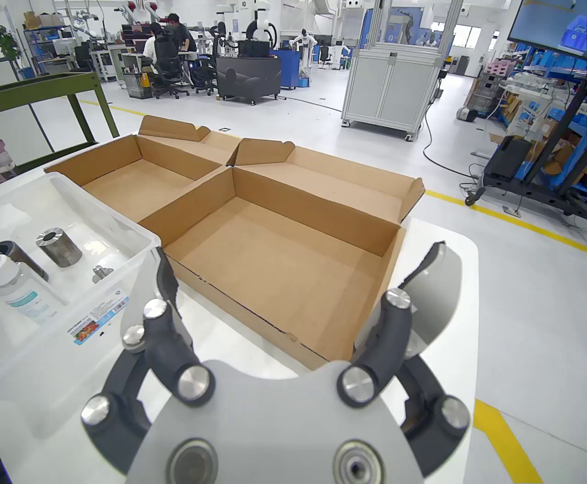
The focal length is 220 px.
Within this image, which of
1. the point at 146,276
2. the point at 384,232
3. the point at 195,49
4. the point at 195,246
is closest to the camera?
the point at 146,276

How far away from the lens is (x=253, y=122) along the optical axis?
9.169 feet

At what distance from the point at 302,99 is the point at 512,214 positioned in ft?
11.452

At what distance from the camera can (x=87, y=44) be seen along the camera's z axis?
3.897 m

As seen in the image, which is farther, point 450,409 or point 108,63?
point 108,63

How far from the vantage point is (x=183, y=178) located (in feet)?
1.671

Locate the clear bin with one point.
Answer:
(110, 207)

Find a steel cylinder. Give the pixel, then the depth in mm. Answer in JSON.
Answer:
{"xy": [58, 248], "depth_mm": 305}

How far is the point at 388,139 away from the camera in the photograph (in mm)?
2494

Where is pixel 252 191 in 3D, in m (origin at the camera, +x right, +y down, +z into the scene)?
(-0.065, -0.077, 0.432)

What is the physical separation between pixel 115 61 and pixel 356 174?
222.09 inches

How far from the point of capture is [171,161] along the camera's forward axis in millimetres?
514

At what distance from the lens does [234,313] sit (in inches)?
10.39

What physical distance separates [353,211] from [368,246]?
6.6 cm

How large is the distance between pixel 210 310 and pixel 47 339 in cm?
15.2

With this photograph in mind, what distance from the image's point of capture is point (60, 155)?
977mm

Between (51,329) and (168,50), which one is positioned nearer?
(51,329)

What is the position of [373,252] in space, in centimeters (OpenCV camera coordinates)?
(14.5, 3.5, 35.3)

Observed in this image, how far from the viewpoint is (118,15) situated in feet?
14.038
